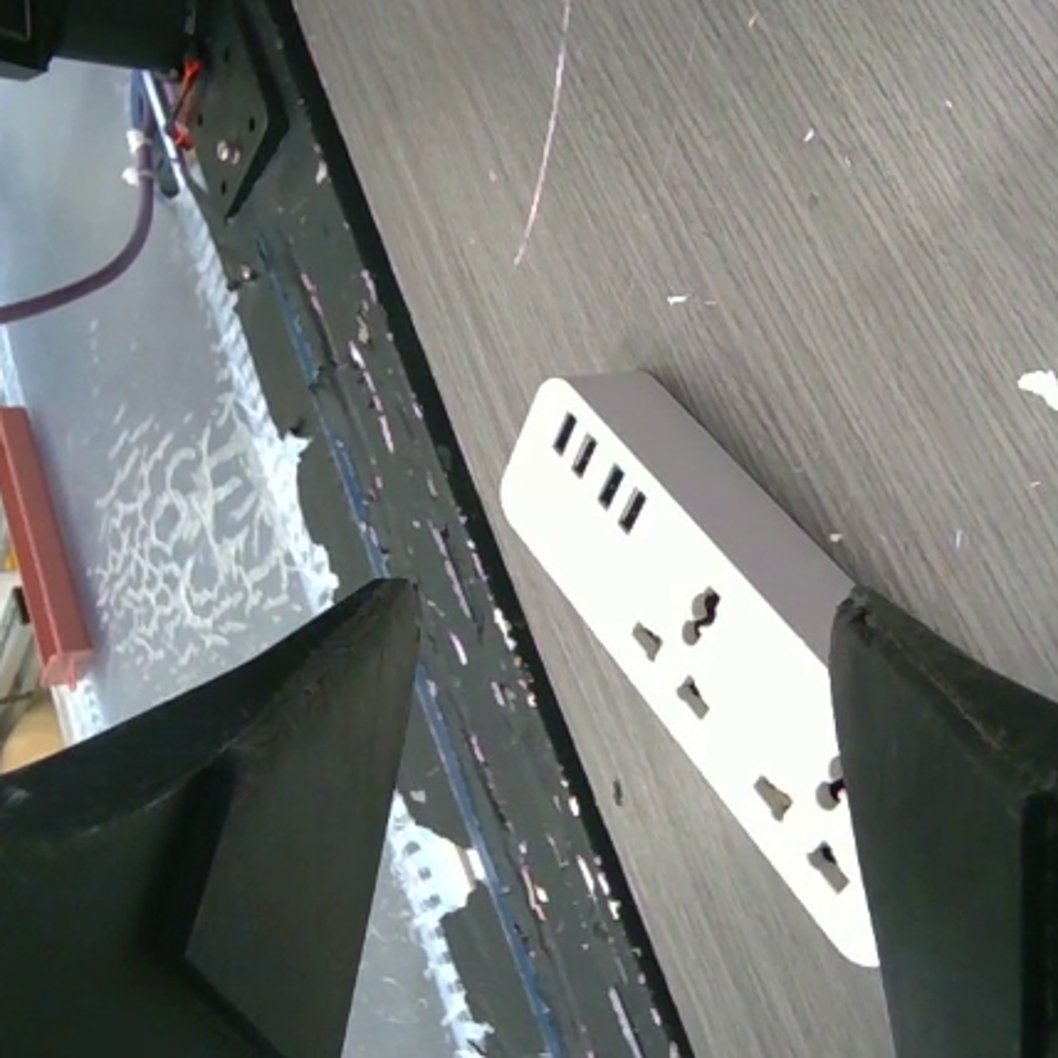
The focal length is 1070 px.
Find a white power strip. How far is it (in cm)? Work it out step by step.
Pixel: (705, 589)
Endpoints: (658, 714), (842, 573)
Size in pixels = sqrt((842 - 658)^2 + (714 - 573)^2) = 232 px
Real size ≈ 5.7 cm
Depth = focal length * real size / size in pixels = 1070 * 5.7 / 232 = 26.3 cm
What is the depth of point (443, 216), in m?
0.367
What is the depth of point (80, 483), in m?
0.701
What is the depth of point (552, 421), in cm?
28.4
